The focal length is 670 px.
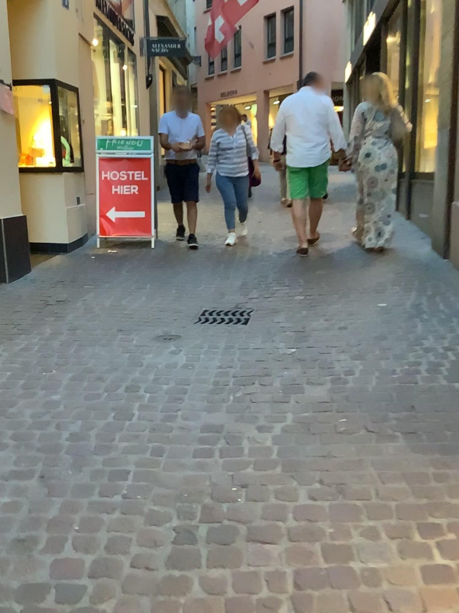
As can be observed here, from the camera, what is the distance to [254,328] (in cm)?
436

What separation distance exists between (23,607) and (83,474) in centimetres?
73

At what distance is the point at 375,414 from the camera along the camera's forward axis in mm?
2986

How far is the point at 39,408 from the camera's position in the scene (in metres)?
3.12

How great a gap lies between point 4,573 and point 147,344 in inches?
85.9

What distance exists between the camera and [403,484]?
240 centimetres

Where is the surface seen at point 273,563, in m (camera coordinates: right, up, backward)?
(0.13, -0.76, -2.00)

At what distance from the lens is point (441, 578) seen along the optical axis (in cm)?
189

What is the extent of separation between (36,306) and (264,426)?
2586 mm

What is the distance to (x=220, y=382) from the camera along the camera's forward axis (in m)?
3.44

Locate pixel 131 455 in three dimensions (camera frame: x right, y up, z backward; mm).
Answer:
(-394, -597, -2694)

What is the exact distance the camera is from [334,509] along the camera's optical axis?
2.26 meters

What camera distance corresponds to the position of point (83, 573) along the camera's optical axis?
77.8 inches

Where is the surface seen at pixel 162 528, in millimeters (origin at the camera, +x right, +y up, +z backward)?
(-217, -724, -2200)

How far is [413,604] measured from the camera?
1.80 metres
